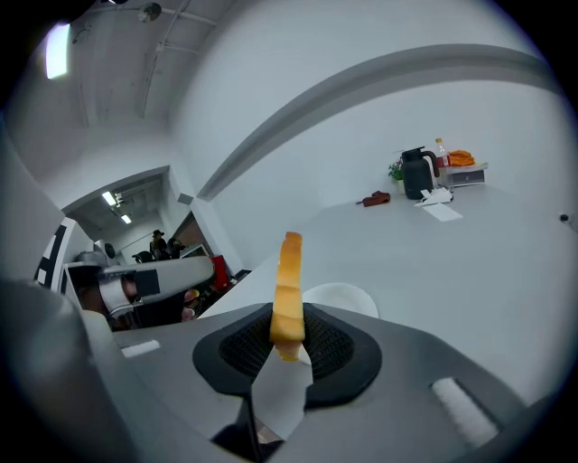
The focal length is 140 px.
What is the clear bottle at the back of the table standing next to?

The bottle is next to a black jug and an orange cloth.

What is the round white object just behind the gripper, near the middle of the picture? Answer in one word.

Plate

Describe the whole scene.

A gripper with dark pads holds a long yellow-orange object over a pale table with a round white plate on it. At the back of the table are a black jug, a plant, a bottle, an orange cloth and a few other things against a white wall. On the left, a robot arm and an opening into another area can be seen.

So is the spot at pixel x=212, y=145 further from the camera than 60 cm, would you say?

Yep.

